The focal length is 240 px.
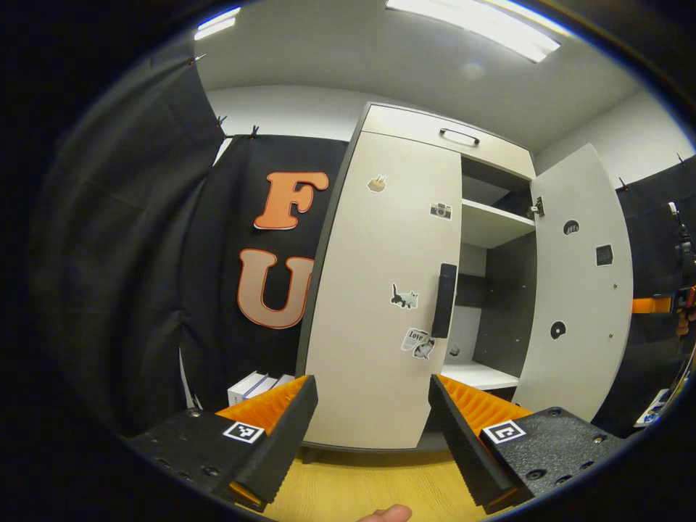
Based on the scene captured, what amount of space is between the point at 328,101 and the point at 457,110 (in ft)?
4.196

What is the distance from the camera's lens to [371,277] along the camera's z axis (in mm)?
411

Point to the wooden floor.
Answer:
(363, 486)

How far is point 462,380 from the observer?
43.6cm

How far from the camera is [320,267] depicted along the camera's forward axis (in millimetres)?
412

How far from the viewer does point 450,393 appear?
4.08 inches

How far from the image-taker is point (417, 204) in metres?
0.446

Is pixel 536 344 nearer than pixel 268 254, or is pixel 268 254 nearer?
pixel 536 344

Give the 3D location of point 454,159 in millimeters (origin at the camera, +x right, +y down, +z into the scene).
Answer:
(257, -292, 483)

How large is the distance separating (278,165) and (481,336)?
1.141m

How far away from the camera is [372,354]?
0.387 m

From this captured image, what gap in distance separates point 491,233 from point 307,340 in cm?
59.9

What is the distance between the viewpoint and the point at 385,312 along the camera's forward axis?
0.401 metres

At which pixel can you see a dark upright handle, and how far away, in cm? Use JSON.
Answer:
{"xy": [444, 299], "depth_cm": 37.1}

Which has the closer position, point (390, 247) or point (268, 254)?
point (390, 247)

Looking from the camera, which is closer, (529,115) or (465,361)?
(465,361)

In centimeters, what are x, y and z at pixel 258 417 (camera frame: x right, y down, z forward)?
(-4.8, 8.6, 8.4)

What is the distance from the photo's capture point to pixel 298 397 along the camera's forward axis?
0.112 m

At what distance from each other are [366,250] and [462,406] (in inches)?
13.83
